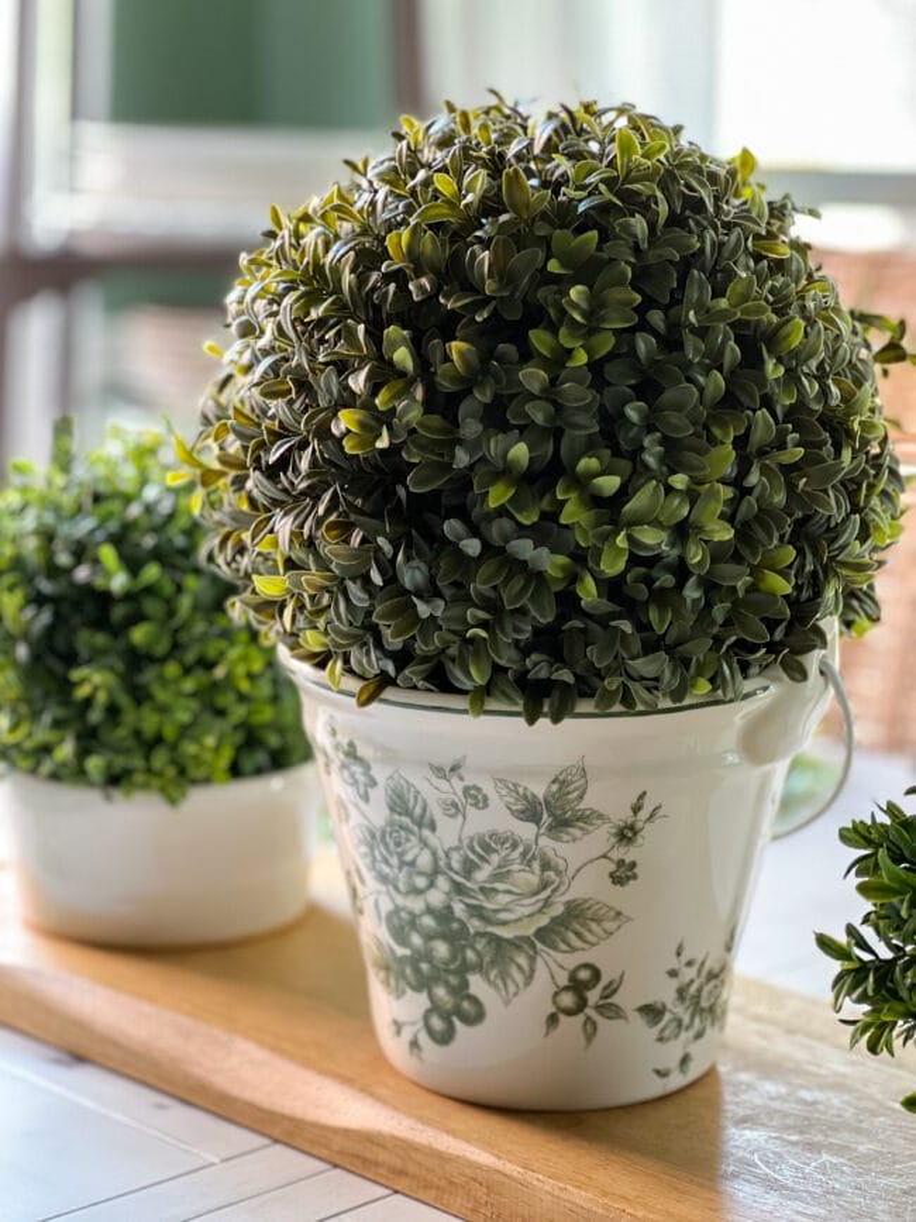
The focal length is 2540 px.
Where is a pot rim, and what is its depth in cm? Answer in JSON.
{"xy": [578, 712], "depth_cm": 70.3}
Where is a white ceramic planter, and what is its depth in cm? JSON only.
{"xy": [554, 881], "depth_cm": 72.5}
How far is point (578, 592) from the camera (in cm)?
67.9
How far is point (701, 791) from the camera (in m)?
0.729
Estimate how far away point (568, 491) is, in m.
0.673
